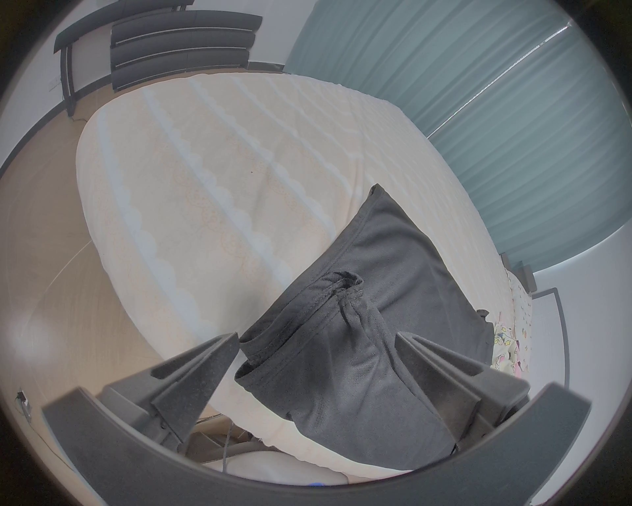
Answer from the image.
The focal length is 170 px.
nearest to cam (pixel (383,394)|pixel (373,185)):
Pixel (383,394)
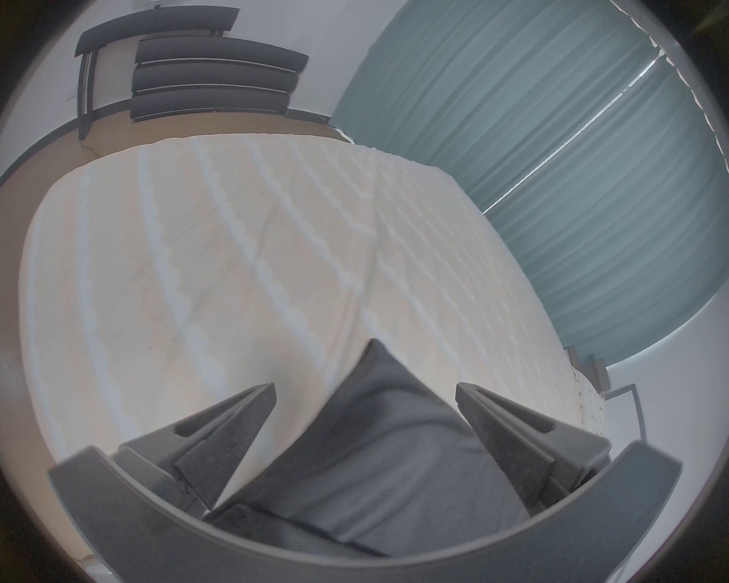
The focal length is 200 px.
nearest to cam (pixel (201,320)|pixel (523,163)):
Pixel (201,320)
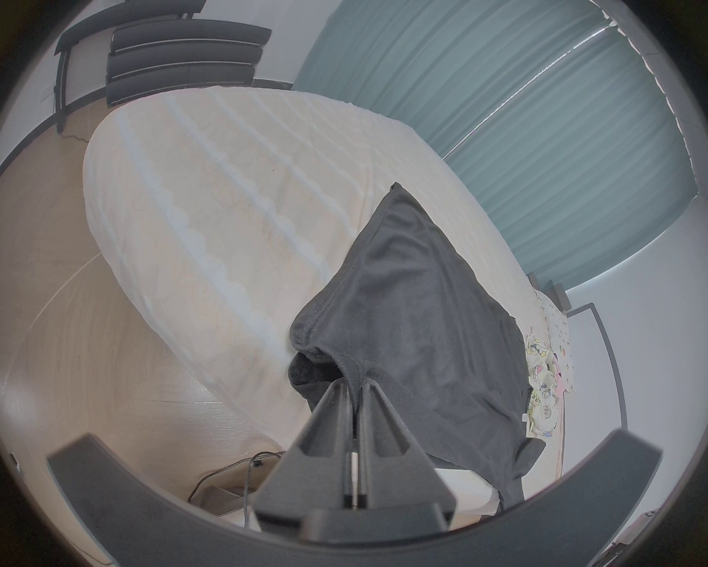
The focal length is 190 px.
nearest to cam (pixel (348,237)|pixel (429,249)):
Pixel (348,237)
